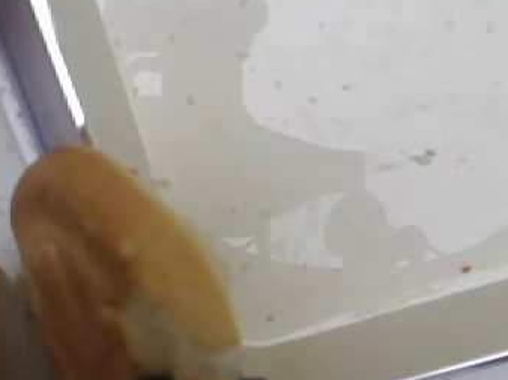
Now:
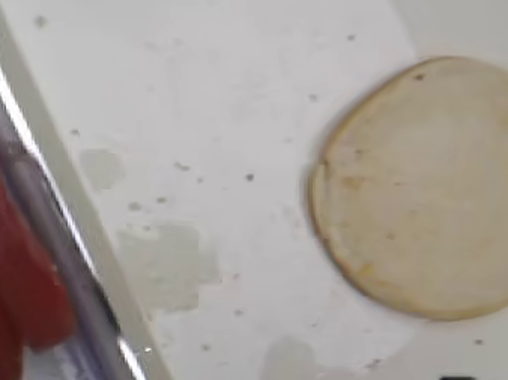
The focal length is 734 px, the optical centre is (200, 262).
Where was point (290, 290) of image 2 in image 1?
[322, 34]
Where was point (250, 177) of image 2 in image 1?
out of view
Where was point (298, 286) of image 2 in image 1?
[333, 29]
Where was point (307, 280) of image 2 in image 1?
[348, 21]
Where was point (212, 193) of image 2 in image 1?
out of view
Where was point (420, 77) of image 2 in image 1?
out of view
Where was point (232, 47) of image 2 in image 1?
out of view
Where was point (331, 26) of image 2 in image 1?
out of view
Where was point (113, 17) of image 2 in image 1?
out of view
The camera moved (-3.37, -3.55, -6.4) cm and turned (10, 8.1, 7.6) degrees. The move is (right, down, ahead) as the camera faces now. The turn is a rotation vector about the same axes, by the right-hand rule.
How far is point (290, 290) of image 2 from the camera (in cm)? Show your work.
In image 1: (322, 34)
Lens distortion: small
With the camera's turn undone = (322, 34) rotated by (-10, -8.1, -7.6) degrees = (193, 163)
Disparity in y = 163 - 290 = -127 px
Pixels from centre = 163 - 262 = -99 px
Depth = (focal length · move down - pixels from centre · move ahead) / disparity = (734 · (-3.55) - (-99) · (-6.4)) / (-127) = (-2605.7 - 633.6) / (-127) = -3239.3 / (-127) = 25.5 cm
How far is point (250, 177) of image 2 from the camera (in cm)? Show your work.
In image 1: out of view, so can't triangulate
Estimated depth ≈ 25.1 cm
